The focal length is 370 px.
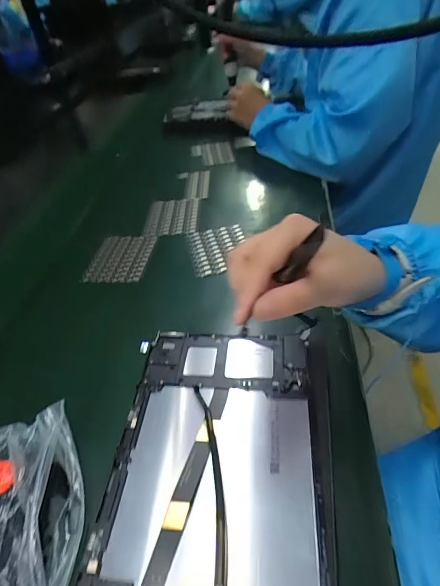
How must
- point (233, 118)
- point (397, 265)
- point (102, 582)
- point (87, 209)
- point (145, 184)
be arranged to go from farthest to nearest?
1. point (87, 209)
2. point (145, 184)
3. point (233, 118)
4. point (397, 265)
5. point (102, 582)

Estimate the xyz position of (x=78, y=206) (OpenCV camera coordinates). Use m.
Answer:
(-0.396, -0.242, 1.042)

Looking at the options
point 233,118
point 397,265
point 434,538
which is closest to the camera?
point 397,265

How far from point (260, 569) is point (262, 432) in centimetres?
8.6

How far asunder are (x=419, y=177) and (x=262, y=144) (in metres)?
0.305

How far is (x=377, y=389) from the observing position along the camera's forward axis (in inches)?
43.98

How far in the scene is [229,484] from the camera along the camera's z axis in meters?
0.255

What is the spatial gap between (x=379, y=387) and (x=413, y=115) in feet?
2.698

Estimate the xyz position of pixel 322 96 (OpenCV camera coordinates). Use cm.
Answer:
(15.0, -28.9, 54.9)

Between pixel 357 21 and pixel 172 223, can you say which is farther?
pixel 172 223

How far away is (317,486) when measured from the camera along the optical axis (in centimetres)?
25.1

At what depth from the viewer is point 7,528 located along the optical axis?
26.1 centimetres

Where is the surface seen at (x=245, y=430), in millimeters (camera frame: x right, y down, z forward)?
(19, 106, 287)

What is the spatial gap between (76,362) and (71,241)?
25.32 inches

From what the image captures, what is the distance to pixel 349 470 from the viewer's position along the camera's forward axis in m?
0.368

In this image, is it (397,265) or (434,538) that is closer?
(397,265)

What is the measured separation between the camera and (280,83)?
0.827m

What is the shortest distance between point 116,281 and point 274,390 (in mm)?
260

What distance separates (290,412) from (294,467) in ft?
0.148

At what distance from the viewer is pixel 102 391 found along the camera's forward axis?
61.4 centimetres

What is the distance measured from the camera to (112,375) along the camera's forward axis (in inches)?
24.04

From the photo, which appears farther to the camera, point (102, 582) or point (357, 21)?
point (357, 21)

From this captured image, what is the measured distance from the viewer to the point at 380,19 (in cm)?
45.7
